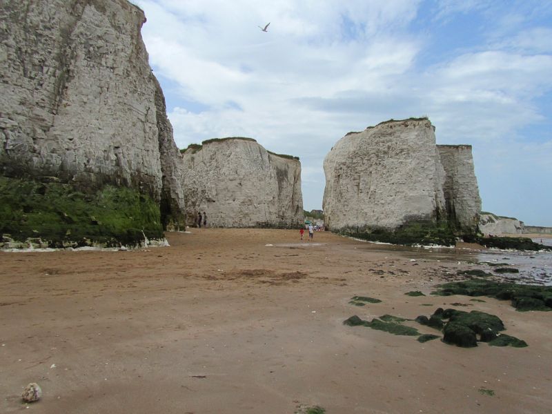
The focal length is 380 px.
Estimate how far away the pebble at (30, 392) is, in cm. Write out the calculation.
Opposite edges: (21, 393), (42, 393)
True span ~ 13.2 cm
Span in the image = 42 - 21 = 21 px
Distance from the camera = focal length * true span / span in the image = 380 * 13.2 / 21 = 238.9 cm
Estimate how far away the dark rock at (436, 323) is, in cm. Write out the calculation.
Opposite edges: (428, 320), (444, 324)
True span ~ 20.0 cm
Span in the image = sqrt((444 - 428)**2 + (324 - 320)**2) = 16 px
Distance from the camera = focal length * true span / span in the image = 380 * 20.0 / 16 = 475.0 cm
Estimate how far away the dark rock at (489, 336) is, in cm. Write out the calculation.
Opposite edges: (479, 335), (497, 335)
True span ~ 19.3 cm
Span in the image = 497 - 479 = 18 px
Distance from the camera = focal length * true span / span in the image = 380 * 19.3 / 18 = 407.4 cm
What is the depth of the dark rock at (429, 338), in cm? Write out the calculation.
Opposite edges: (417, 340), (438, 335)
True span ~ 23.8 cm
Span in the image = sqrt((438 - 417)**2 + (340 - 335)**2) = 22 px
Distance from the camera = focal length * true span / span in the image = 380 * 23.8 / 22 = 411.1 cm
